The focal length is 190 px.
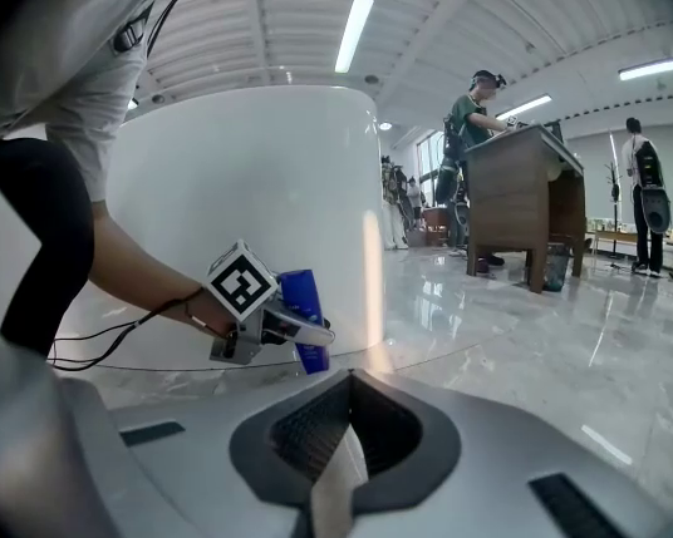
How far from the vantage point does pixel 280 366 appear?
0.376 m

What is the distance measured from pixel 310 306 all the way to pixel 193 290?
0.160 metres

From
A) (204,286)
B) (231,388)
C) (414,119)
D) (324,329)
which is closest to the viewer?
(204,286)

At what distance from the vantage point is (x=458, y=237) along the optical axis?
10.291 feet

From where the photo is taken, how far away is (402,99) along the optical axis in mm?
2716

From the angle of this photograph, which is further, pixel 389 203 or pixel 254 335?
pixel 389 203

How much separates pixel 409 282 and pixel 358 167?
74.6 centimetres

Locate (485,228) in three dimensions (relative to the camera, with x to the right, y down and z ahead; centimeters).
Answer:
(77.6, -21.7, 81.5)

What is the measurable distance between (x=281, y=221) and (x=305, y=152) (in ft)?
0.445

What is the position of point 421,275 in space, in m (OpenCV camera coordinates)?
(0.514, 0.037, 1.081)

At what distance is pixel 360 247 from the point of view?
0.367 meters

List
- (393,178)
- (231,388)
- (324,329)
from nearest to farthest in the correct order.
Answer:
(324,329) → (231,388) → (393,178)

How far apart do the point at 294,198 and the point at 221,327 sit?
9.49 inches

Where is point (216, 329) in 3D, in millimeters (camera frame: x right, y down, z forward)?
(-160, 79, 225)

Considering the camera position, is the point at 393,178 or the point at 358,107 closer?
the point at 358,107

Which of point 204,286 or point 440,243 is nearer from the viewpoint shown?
point 204,286

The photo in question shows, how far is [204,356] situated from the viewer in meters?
0.350

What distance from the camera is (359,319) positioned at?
393mm

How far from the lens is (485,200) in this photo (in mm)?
789

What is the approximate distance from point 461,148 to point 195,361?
6.127ft

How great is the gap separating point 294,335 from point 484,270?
1244 mm

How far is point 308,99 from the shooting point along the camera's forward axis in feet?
0.971

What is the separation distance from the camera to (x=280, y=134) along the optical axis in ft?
0.997
